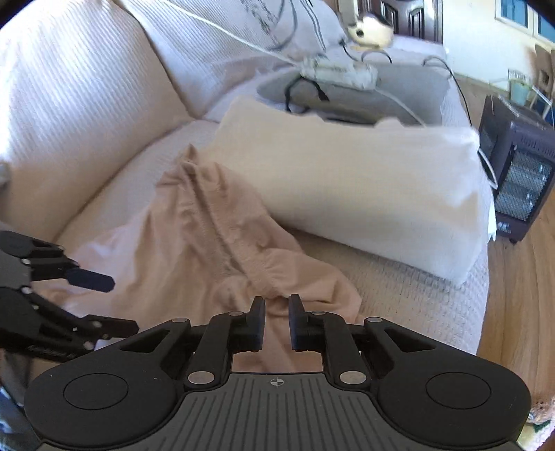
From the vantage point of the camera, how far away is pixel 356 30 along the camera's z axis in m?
1.025

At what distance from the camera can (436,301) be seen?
0.198 metres

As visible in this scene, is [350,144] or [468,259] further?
[350,144]

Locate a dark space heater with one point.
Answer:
[517,170]

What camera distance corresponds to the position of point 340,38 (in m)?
1.043

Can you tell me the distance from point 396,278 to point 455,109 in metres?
0.541

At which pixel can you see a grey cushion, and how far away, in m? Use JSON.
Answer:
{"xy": [382, 90], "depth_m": 0.383}

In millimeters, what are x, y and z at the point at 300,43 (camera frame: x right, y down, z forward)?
(86, -788, 812)

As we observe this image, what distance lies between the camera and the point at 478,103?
1549mm

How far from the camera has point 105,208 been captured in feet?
1.216

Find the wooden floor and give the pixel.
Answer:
(520, 295)

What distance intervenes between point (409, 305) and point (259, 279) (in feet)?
0.437

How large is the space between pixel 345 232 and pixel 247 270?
0.301 feet

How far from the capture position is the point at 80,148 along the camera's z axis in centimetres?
34.6

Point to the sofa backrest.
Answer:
(69, 87)

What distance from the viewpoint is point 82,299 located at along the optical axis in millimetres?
276

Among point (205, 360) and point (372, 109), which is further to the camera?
point (372, 109)

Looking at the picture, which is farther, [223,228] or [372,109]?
[372,109]

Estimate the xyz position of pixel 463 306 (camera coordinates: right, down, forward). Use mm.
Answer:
(178, 64, 197)

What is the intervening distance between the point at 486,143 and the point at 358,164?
0.702 meters

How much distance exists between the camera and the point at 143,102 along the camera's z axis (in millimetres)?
433
